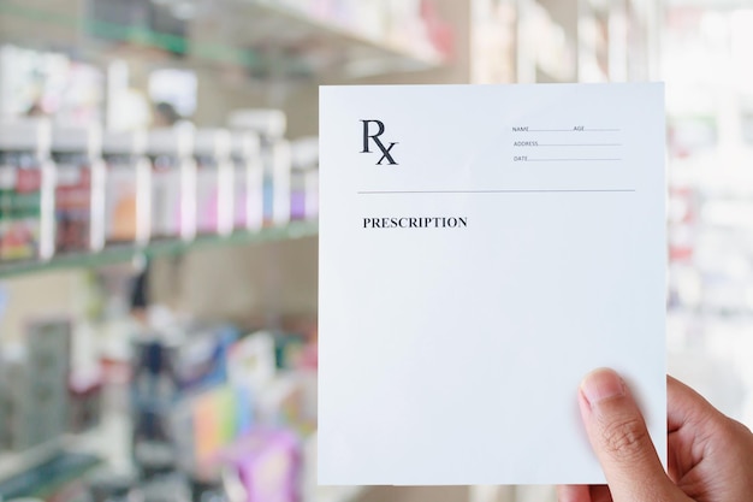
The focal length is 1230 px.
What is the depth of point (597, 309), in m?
0.418
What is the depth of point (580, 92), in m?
0.413
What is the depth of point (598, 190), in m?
0.414
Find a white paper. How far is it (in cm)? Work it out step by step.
Position in the image: (485, 279)
Opposite edges: (416, 482), (550, 84)
Size in pixels = √((550 − 416)² + (482 − 84)²) = 420 px
Physical size ≈ 14.2 cm
Distance from the camera = focal length × physical size ÷ size in pixels = 1230 × 14.2 ÷ 420 = 41.6 cm
